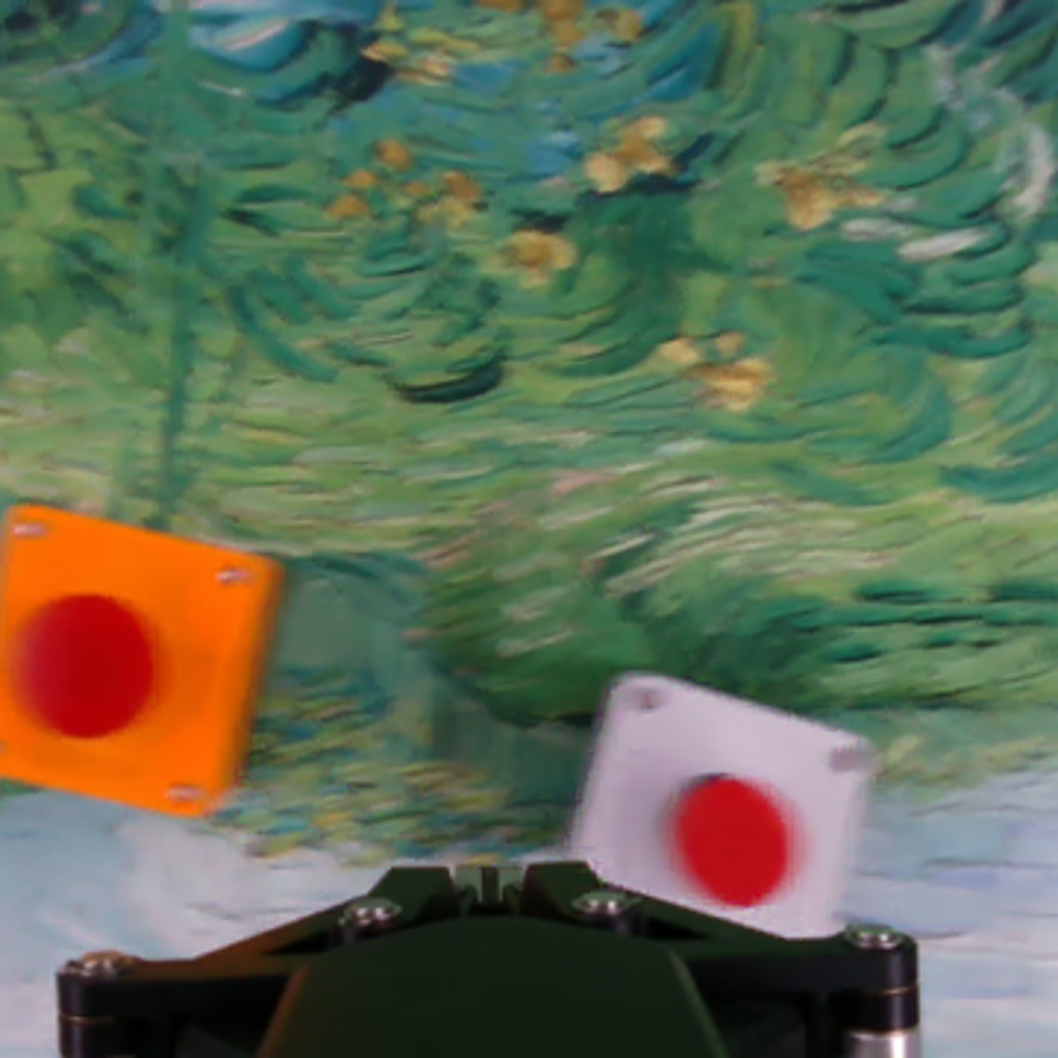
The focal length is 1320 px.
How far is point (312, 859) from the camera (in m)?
0.444
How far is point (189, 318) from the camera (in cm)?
45.4
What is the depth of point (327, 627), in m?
0.449
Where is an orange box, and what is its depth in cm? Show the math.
Position in the image: (127, 612)
Opposite edges: (88, 794), (145, 530)
Apparent size = √((145 - 88)² + (794 - 530)²) = 270 px
Actual size ≈ 7.8 cm
Depth = focal length × actual size / apparent size = 1320 × 7.8 / 270 = 38.1 cm
